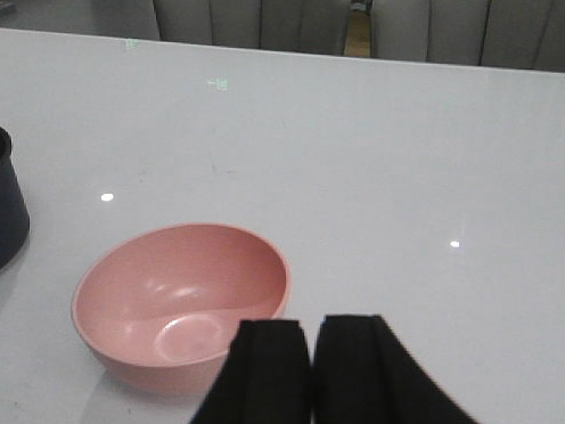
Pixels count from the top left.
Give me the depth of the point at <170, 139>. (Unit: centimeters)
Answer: 66.5
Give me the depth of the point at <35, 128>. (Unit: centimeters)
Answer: 69.7
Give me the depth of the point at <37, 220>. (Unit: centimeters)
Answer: 52.7
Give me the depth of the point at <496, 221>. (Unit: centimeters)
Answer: 51.0
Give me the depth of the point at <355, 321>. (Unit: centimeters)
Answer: 11.2
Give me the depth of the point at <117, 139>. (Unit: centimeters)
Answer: 66.7
